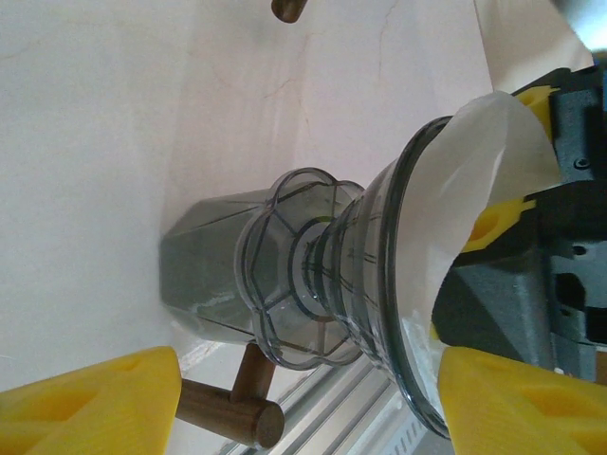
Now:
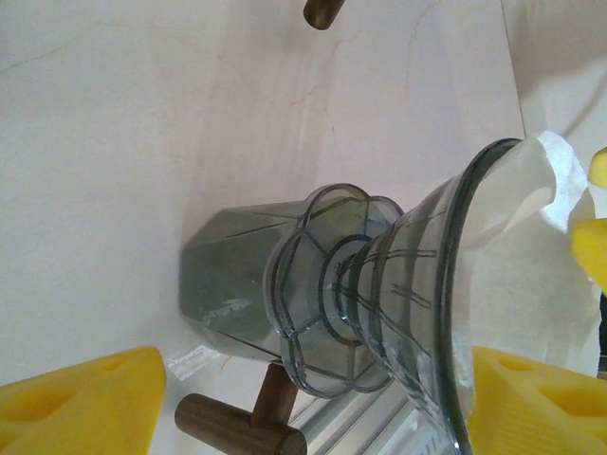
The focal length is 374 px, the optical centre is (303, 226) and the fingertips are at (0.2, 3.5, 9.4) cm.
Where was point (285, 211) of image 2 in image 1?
[257, 198]
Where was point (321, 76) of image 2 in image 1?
[294, 69]
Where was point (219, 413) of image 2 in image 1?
[202, 394]
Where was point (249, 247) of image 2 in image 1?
[224, 233]
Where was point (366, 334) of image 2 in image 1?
[330, 306]
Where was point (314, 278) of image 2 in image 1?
[284, 257]
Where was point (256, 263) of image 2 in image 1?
[229, 246]
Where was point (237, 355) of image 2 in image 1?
[220, 340]
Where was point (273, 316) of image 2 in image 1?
[245, 294]
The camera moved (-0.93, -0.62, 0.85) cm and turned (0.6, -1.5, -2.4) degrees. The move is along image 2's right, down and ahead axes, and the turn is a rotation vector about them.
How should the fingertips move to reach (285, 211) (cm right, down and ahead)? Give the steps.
In image 1: (257, 198)
Lens distortion: small
Without the rotation = (257, 198) rotated by (-0.6, 1.5, 2.4) degrees = (268, 200)
Disparity in x = 268 − 285 = -17 px
Pixels from centre = 268 − 303 = -35 px
Depth = (focal length × move right − pixels from centre × move ahead) ÷ disparity = (374 × (-0.93) − (-35) × 0.85) ÷ (-17) = (-347.82 − (-29.75)) ÷ (-17) = -318.07 ÷ (-17) = 18.7 cm
Right of the camera = (x − centre x) × depth ÷ focal length = (285 − 303) × 18.7 ÷ 374 = -0.9 cm
Down from the camera = (y − centre y) × depth ÷ focal length = (211 − 226) × 18.7 ÷ 374 = -0.8 cm
Offset = (right, down, depth) − fingertips = (-0.9, -0.8, 18.7) − (0.2, 3.5, 9.4) = (-1.1, -4.3, 9.3) cm
Would the fingertips close on that exact spot? no
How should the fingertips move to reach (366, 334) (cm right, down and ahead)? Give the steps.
In image 1: (330, 306)
Lens distortion: small
Without the rotation = (330, 306) rotated by (-0.6, 1.5, 2.4) degrees = (336, 312)
Disparity in x = 336 − 366 = -30 px
Pixels from centre = 336 − 303 = 33 px
Depth = (focal length × move right − pixels from centre × move ahead) ÷ disparity = (374 × (-0.93) − 33 × 0.85) ÷ (-30) = (-347.82 − 28.05) ÷ (-30) = -375.87 ÷ (-30) = 12.5 cm
Right of the camera = (x − centre x) × depth ÷ focal length = (366 − 303) × 12.5 ÷ 374 = 2.1 cm
Down from the camera = (y − centre y) × depth ÷ focal length = (334 − 226) × 12.5 ÷ 374 = 3.6 cm
Offset = (right, down, depth) − fingertips = (2.1, 3.6, 12.5) − (0.2, 3.5, 9.4) = (1.9, 0.1, 3.1) cm
Would the fingertips close on that exact spot? no
